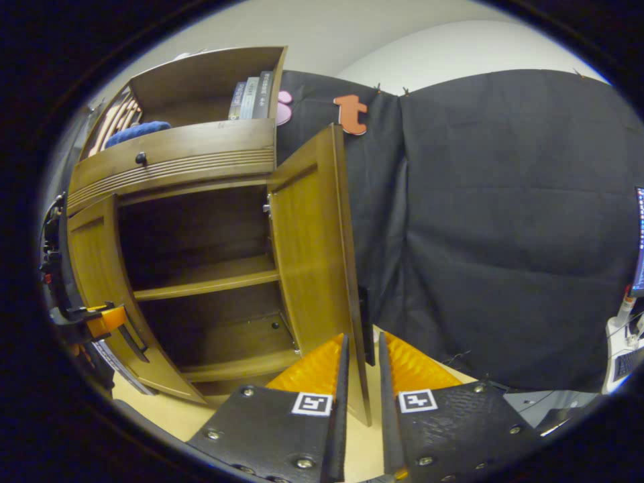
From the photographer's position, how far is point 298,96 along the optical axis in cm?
78.0

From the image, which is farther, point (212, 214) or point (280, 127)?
point (280, 127)

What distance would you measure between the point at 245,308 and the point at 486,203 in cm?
100.3

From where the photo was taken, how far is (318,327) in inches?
9.79

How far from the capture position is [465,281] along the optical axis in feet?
2.35

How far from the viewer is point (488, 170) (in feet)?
1.94

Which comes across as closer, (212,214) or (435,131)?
(212,214)

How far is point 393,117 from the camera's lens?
0.96 metres

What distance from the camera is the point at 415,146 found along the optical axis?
0.91m

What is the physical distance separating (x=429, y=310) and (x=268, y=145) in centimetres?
104.8

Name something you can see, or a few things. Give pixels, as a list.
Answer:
- blue cloth (137, 131)

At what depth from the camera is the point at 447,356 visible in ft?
2.64

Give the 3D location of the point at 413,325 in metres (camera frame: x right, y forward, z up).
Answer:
(0.488, 1.017, -0.527)

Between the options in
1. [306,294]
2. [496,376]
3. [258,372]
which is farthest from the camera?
[496,376]

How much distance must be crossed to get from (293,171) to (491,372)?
1102 millimetres

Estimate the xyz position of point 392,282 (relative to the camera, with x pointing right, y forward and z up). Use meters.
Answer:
(0.354, 1.032, -0.237)

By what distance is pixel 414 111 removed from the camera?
877 millimetres

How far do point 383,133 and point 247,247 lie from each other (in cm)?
89.5
